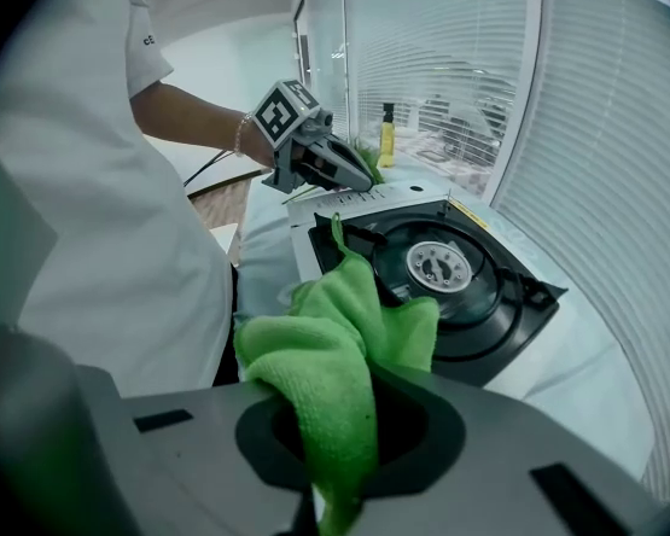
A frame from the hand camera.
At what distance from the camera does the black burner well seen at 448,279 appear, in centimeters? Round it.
~15 centimeters
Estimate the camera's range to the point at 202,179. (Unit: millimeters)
~2689 millimeters
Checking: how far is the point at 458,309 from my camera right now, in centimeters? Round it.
~13 centimeters
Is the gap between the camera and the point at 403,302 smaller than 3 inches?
No
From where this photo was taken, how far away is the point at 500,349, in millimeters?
~101 millimeters
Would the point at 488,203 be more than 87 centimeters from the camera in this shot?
No
